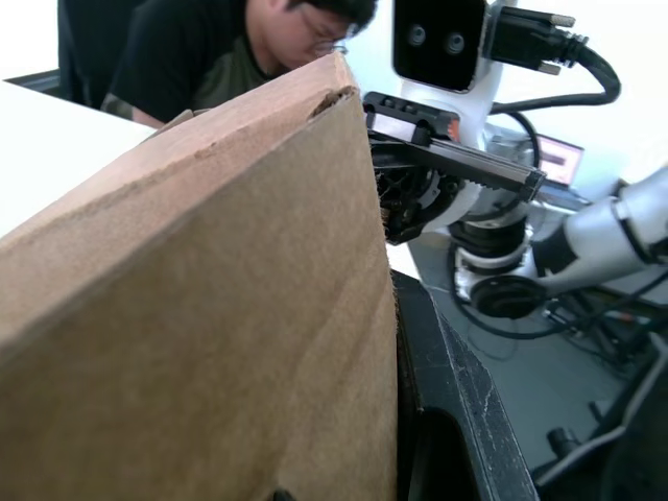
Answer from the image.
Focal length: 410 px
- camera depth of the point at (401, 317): 7 centimeters
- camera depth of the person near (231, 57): 87 centimeters
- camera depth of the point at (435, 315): 7 centimeters
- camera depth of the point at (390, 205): 19 centimeters
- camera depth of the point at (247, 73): 89 centimeters
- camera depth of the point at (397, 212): 19 centimeters
